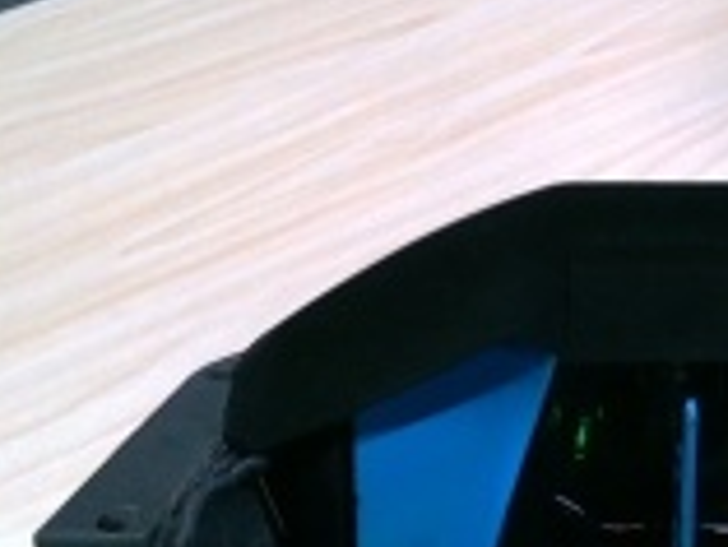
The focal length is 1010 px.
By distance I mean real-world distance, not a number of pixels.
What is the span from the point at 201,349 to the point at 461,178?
101 mm

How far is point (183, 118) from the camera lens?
0.398 metres

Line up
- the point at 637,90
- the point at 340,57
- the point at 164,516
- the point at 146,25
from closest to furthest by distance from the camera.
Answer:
1. the point at 164,516
2. the point at 637,90
3. the point at 340,57
4. the point at 146,25

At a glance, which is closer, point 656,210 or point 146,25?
point 656,210

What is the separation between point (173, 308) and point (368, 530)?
0.261m

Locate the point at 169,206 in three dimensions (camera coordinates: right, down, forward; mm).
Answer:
(-64, -22, 364)

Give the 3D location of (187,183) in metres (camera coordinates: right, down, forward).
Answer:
(-0.058, -0.030, 0.370)

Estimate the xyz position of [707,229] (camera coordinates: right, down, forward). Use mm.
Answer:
(24, -3, 68)

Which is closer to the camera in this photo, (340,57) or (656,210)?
(656,210)

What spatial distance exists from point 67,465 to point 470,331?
0.809 ft

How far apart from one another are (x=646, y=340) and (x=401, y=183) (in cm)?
27.9

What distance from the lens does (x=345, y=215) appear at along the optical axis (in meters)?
0.341

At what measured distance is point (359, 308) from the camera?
7.2 centimetres

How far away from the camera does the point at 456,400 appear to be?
0.238 ft

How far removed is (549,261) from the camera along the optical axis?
7.0 cm

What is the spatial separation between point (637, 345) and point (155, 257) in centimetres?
29.0

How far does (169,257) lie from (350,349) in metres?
0.279

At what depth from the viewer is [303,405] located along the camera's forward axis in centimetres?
7.4

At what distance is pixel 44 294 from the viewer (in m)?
0.347

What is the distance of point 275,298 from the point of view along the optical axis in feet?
1.058

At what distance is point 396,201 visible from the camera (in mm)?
340

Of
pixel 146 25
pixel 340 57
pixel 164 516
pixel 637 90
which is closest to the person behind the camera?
pixel 164 516

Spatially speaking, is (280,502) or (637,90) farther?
(637,90)
